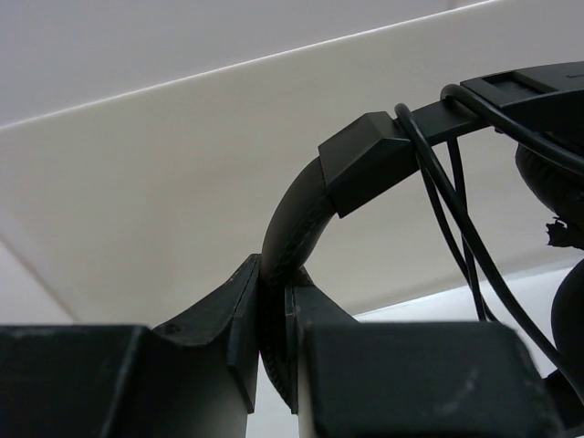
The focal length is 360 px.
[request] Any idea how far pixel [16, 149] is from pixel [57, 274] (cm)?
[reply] 22.4 cm
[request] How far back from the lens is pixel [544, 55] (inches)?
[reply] Its depth is about 18.5 in.
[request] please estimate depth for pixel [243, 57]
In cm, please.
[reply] 42.1 cm.
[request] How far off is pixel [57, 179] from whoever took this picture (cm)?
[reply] It's 47.4 cm away.
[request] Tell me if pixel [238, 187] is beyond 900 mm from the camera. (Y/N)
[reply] N
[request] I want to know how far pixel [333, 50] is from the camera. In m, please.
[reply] Around 0.426 m.
